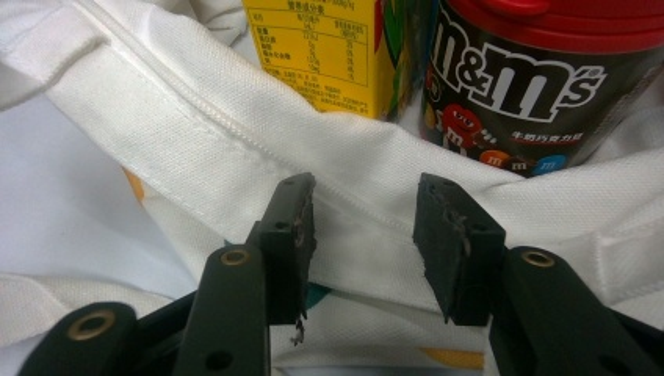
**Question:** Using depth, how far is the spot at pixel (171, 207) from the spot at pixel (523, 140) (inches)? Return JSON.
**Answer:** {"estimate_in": 5}

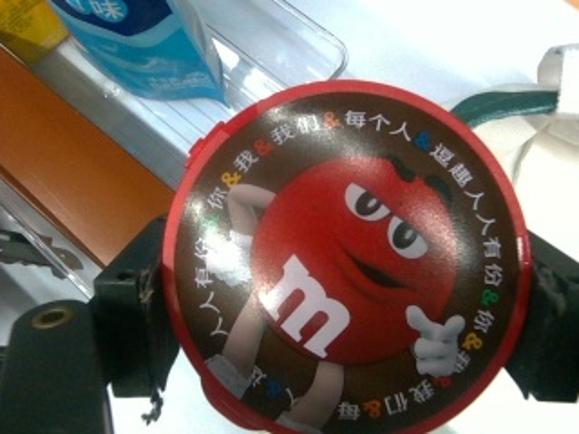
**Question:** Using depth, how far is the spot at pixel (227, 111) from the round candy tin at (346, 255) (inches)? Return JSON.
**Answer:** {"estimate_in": 8}

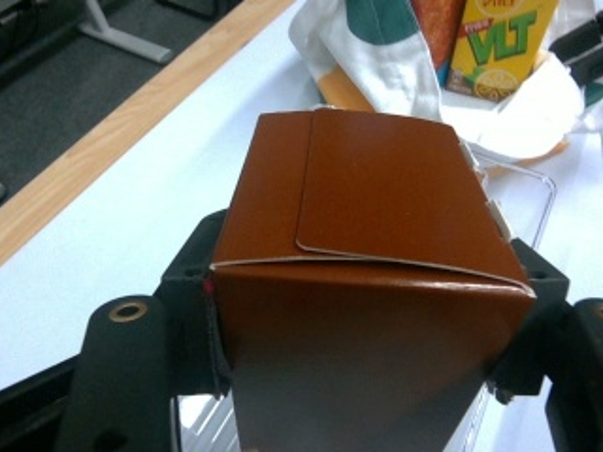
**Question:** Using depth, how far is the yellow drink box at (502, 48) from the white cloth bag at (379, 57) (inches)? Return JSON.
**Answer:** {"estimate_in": 5}

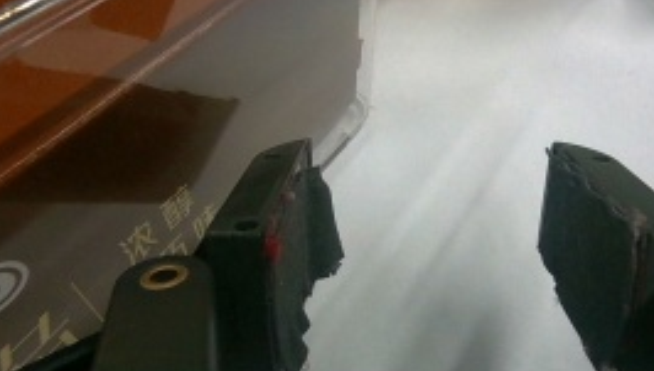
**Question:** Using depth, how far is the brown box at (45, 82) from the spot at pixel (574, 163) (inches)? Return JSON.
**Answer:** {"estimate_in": 3}

